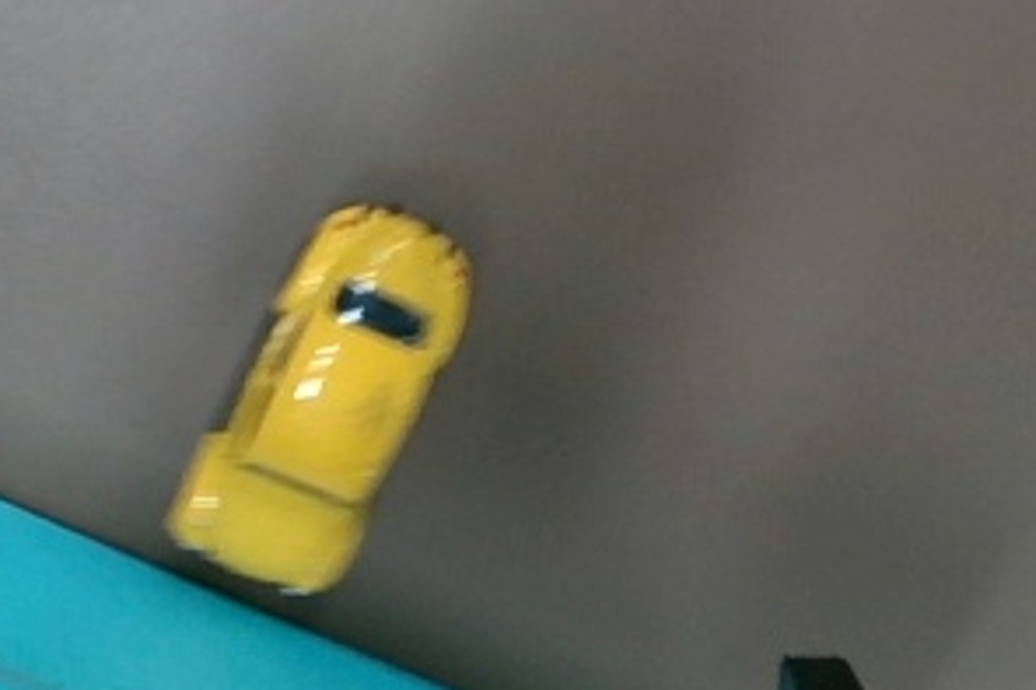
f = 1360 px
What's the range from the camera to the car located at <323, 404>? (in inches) Estimated at 13.3 inches.
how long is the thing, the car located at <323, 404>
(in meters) It's 0.105 meters long.
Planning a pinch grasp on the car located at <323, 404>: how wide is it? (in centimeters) My estimate is 4.5 centimeters.
